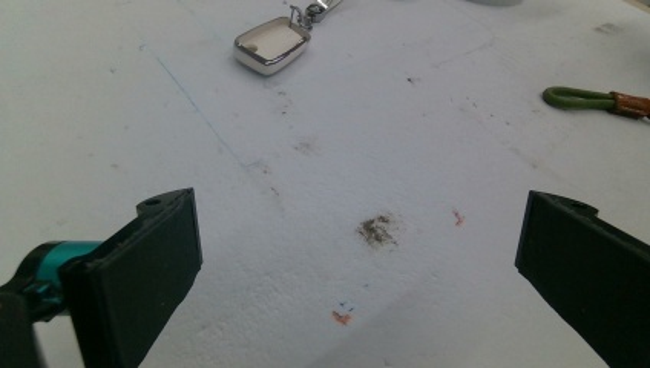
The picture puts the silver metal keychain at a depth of 27.1 cm.
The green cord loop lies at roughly 30.1 cm from the camera.
